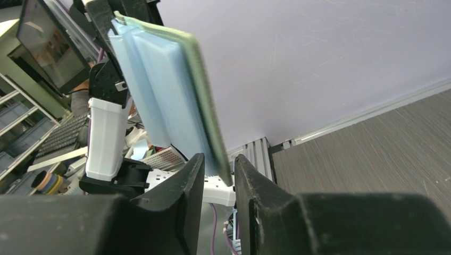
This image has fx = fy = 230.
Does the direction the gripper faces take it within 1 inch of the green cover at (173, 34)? no
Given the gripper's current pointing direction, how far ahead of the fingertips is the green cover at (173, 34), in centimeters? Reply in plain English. The green cover at (173, 34) lies ahead of the gripper tips, along the gripper axis, by 4.6 centimeters.
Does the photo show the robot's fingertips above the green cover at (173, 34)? No.
